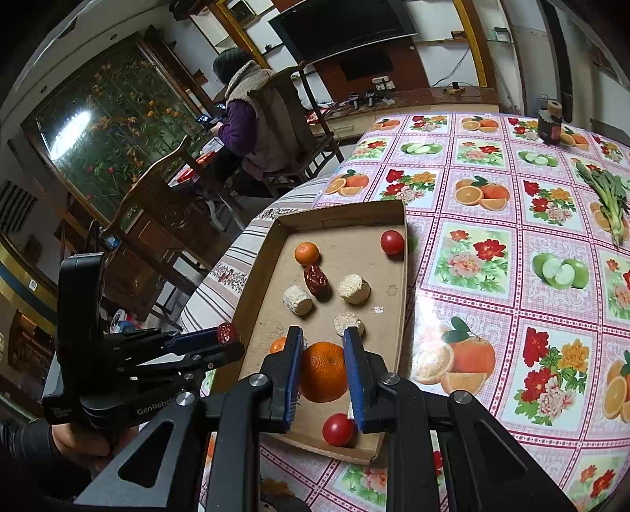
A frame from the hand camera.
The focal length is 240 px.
Find the distance between the spot at [365, 93] and the spot at [252, 382]. [cm] 244.5
Tell me the distance from the camera to the orange located at [324, 372]. [cm] 10.7
Is the spot at [530, 278] in excess of 10 cm from the lens? yep
What is the depth value of the spot at [365, 93] in cm? 178.7
please estimate depth for the spot at [276, 403]
[cm] 7.1
dist the orange located at [324, 372] to the spot at [235, 202] in cm? 89.3
